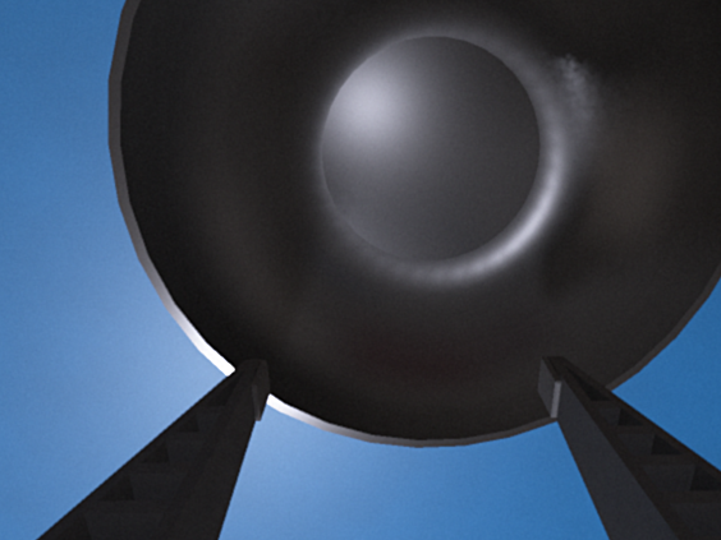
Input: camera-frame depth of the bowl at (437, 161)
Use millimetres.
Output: About 184 millimetres from the camera.
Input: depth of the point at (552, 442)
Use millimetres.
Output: About 227 millimetres from the camera.
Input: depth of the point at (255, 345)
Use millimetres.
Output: About 172 millimetres from the camera.
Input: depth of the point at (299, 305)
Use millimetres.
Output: About 186 millimetres from the camera.
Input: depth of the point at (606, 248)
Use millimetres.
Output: About 180 millimetres from the camera.
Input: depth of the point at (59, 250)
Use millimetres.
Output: About 197 millimetres from the camera.
